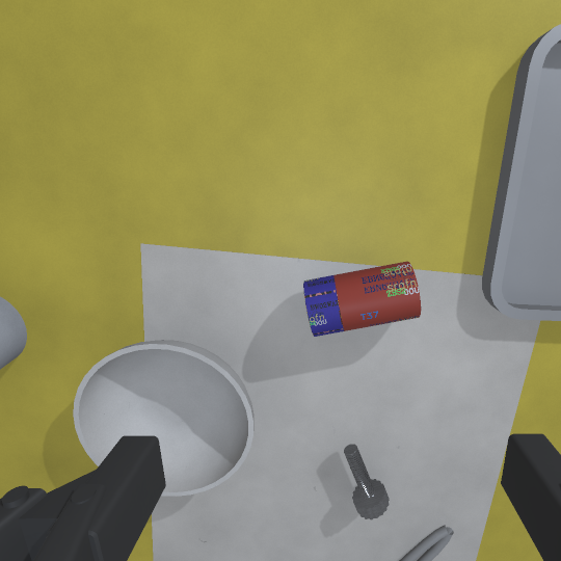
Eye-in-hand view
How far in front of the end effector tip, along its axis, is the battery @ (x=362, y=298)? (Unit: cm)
9.5 centimeters
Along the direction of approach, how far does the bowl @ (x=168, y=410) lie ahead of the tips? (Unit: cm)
12.0 centimeters
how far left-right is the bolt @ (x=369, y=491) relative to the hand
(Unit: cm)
2.5 centimeters to the right
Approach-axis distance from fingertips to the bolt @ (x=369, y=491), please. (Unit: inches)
4.2 inches
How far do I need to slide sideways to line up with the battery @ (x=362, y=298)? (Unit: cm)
1.6 centimeters to the right
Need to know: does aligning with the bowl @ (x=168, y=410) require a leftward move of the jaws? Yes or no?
yes
